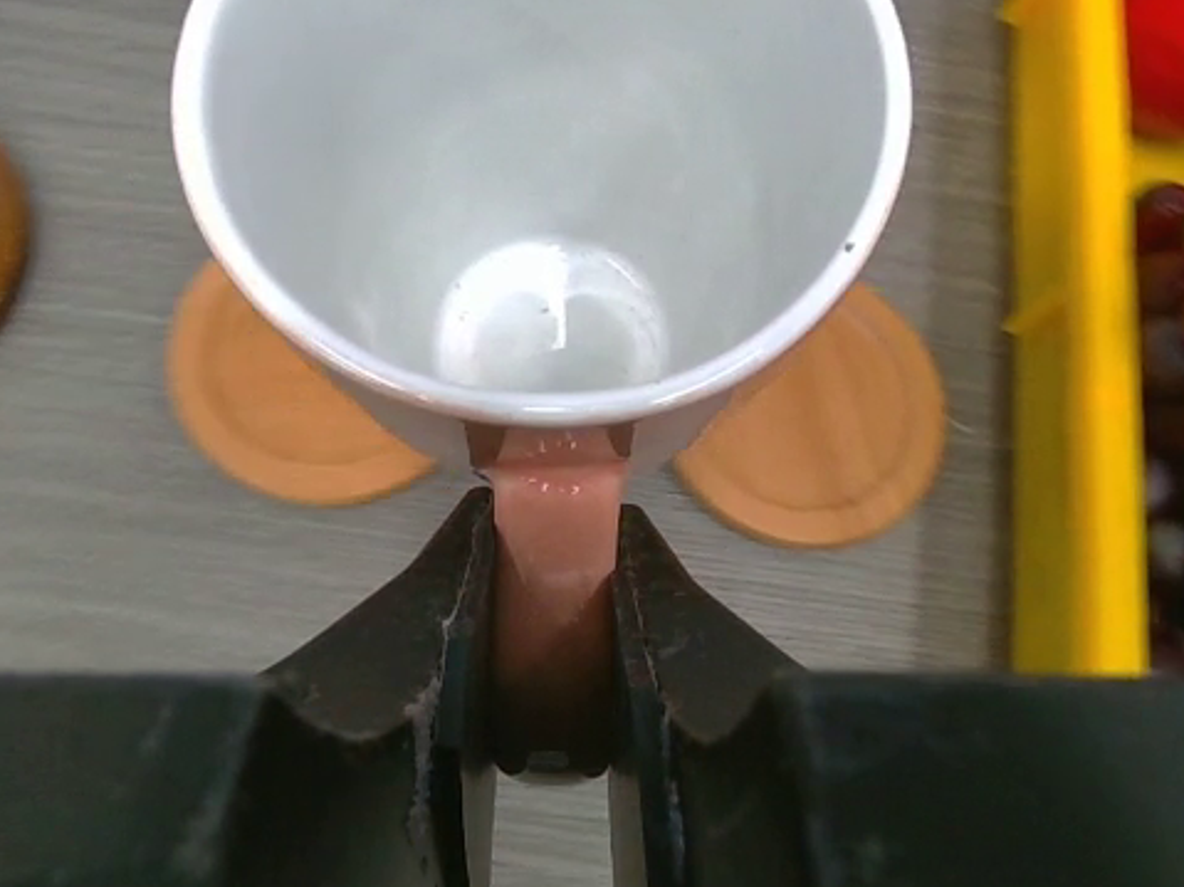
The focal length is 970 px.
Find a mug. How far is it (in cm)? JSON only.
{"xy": [545, 90], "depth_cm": 14.9}
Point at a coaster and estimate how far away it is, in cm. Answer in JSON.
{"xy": [819, 458], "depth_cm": 28.2}
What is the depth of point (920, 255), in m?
0.317
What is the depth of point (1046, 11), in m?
0.317
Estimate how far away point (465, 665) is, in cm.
8.4
